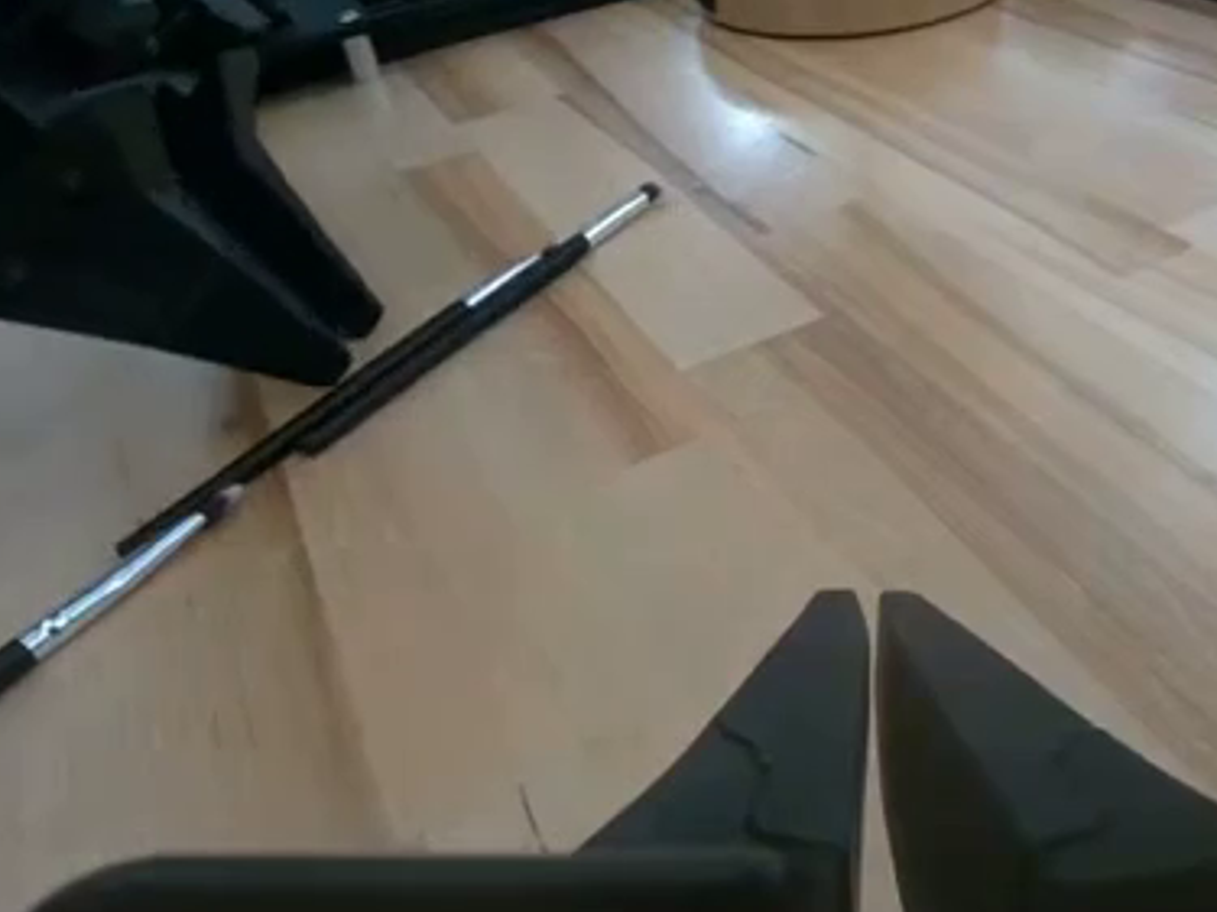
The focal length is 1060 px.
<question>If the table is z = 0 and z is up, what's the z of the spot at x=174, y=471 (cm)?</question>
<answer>It's 0.0 centimetres up.</answer>
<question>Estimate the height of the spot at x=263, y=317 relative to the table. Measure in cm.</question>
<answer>Its height is 2.9 centimetres.</answer>
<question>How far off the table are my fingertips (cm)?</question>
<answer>I'd estimate 6.0 centimetres.</answer>
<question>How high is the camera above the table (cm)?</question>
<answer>It's 14.5 centimetres up.</answer>
